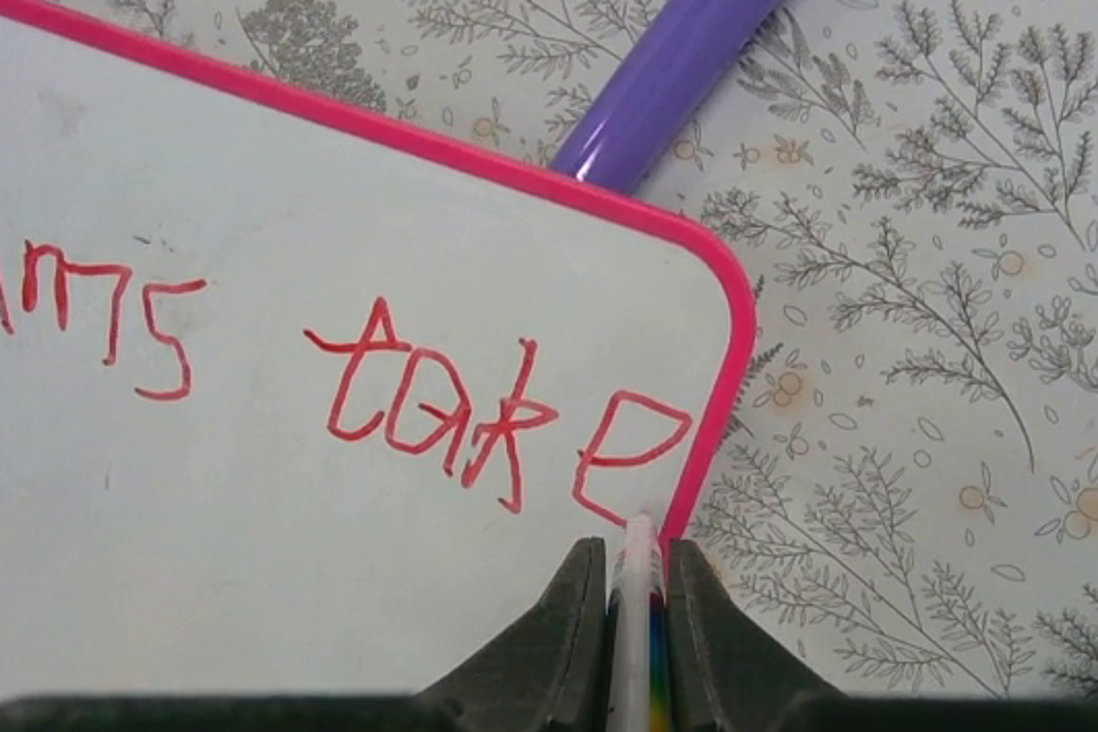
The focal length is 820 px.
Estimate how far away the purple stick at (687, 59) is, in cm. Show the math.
Real size ≈ 3.2 cm
Edges: (647, 29), (716, 82)
Size in the image = √((716 − 647)² + (82 − 29)²) = 87 px
Depth = focal length × real size / size in the image = 820 × 3.2 / 87 = 30.2 cm
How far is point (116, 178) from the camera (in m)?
0.195
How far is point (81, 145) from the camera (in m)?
0.192
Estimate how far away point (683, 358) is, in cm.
19.3
